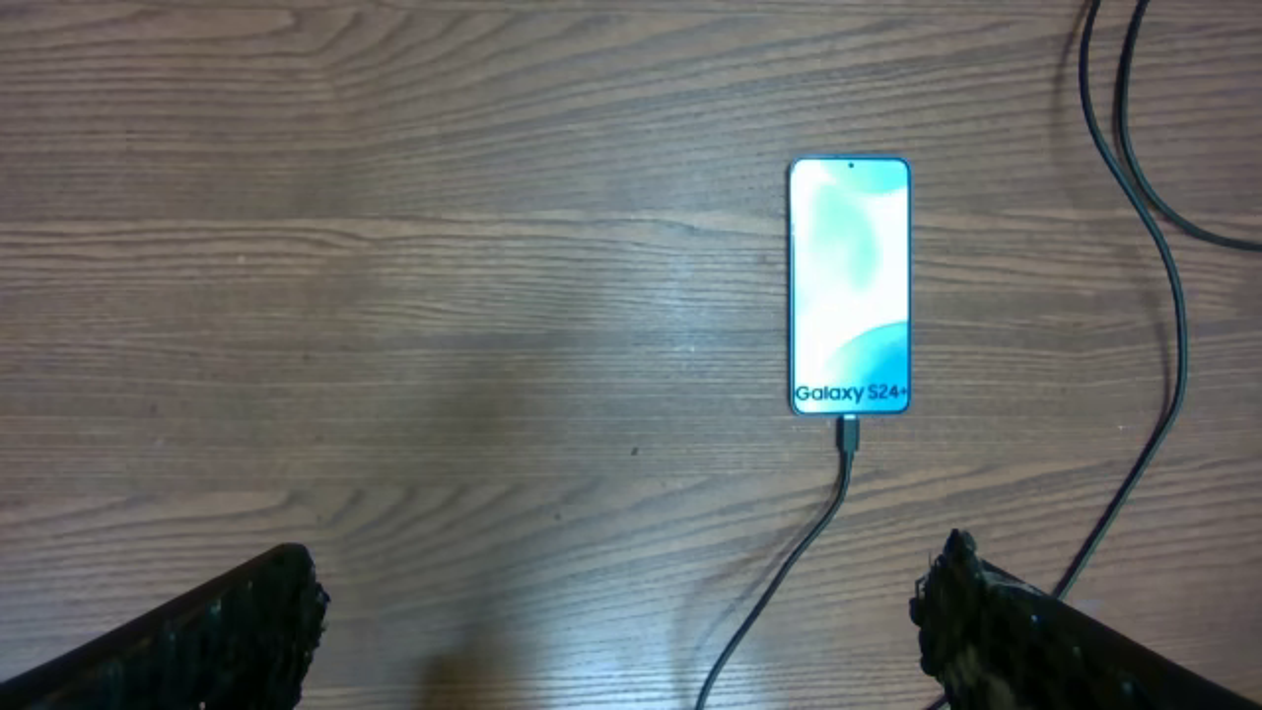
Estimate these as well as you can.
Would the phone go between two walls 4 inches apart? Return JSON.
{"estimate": true}
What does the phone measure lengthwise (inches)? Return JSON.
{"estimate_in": 6.2}
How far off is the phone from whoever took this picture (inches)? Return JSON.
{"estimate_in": 15.4}
